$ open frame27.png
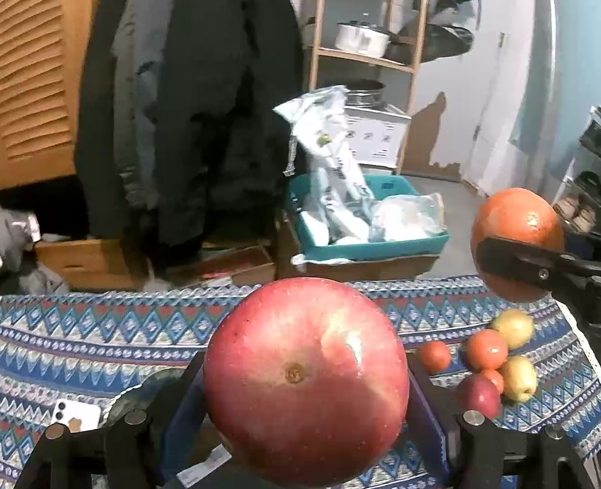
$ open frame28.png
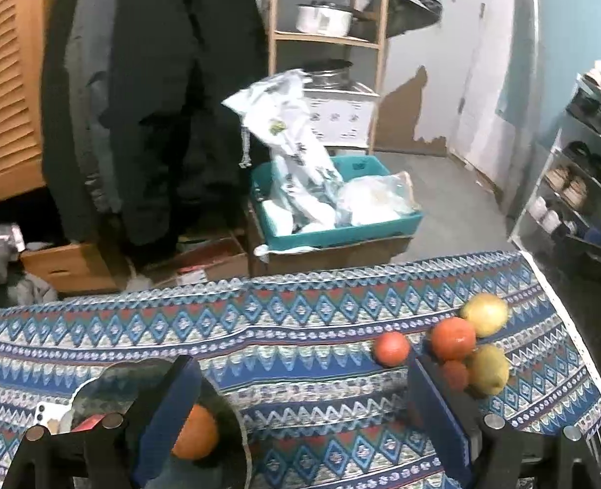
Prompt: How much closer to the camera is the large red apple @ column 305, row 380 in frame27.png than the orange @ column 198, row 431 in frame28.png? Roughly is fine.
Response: 0.17 m.

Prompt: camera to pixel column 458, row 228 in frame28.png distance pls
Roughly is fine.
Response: Approx. 1.23 m.

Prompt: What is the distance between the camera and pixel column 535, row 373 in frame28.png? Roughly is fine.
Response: Approx. 0.35 m.

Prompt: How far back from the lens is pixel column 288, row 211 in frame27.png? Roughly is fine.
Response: Approx. 0.67 m.

